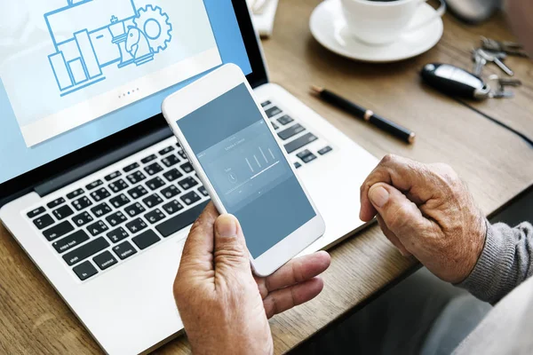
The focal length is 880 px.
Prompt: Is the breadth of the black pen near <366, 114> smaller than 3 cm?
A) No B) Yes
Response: B

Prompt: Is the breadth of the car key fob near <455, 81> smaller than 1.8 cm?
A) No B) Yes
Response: A

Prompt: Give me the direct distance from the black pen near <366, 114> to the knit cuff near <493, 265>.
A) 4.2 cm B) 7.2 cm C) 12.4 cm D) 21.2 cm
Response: D

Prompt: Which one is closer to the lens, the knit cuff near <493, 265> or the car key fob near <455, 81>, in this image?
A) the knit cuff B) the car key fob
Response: A

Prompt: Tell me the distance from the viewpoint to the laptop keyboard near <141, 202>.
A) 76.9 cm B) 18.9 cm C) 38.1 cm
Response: A

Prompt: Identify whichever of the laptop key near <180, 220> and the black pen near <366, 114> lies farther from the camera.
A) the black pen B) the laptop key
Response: A

